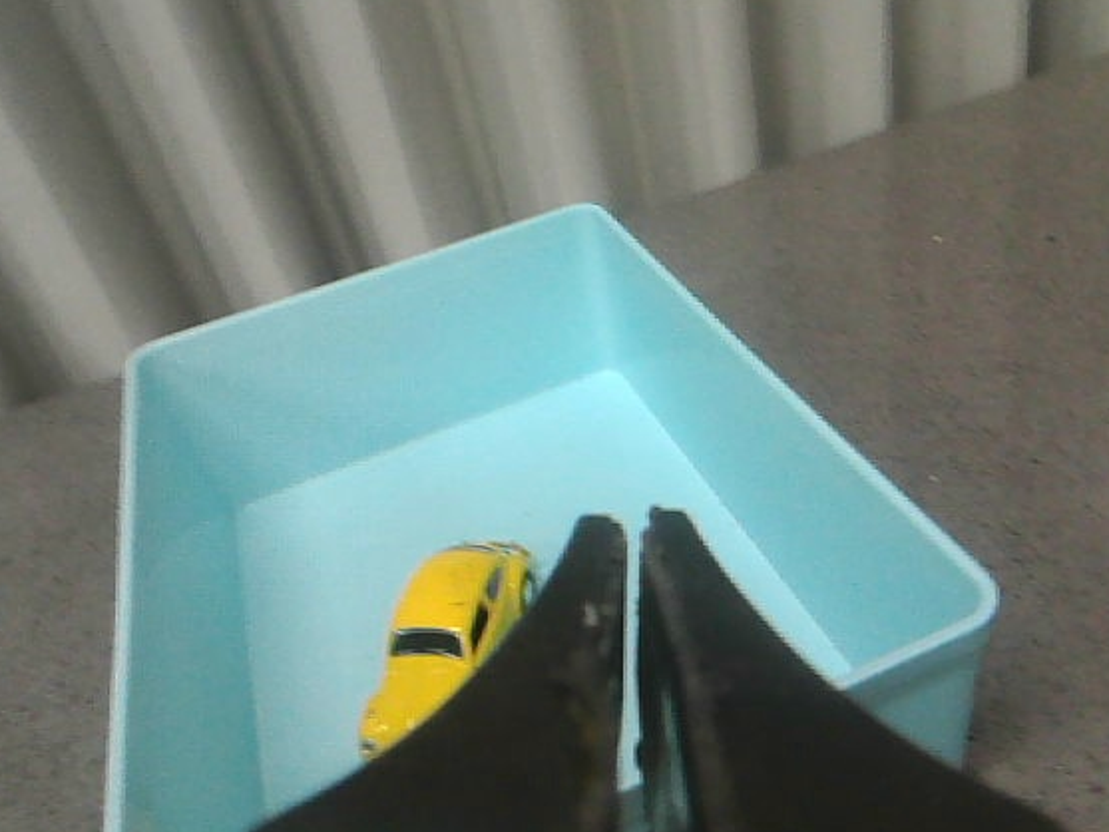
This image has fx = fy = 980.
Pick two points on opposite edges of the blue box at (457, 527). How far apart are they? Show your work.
Physical size ≈ 25.2 cm
Edge pixels: (120, 575), (873, 469)
Size in pixels = √((873 - 120)² + (575 - 469)²) = 760 px
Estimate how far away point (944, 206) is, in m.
0.68
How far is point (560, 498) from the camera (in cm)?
46.8
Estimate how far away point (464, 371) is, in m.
0.50
